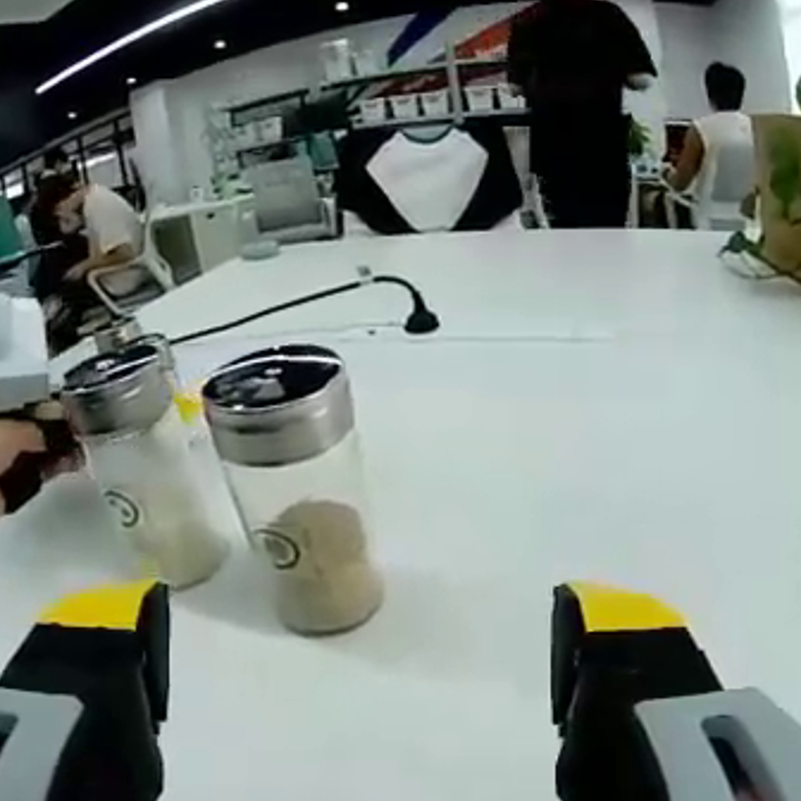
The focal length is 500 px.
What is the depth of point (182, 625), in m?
0.214
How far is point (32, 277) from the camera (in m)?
1.999
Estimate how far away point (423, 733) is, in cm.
15.2
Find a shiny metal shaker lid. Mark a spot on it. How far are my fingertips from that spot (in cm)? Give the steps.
Where the fingertips would meet: at (402, 570), depth ≈ 12.8 cm
Shiny metal shaker lid: at (282, 401), depth ≈ 15.9 cm
Ahead = object depth − fingertip depth = 15.9 − 12.8 = 3.1 cm
Right of the fingertips ≈ -3.6 cm
Down from the fingertips ≈ -4.4 cm
Total distance = √(ahead² + right² + down²) = √(3.1² + (-3.6)² + (-4.4)²) = 6.5 cm
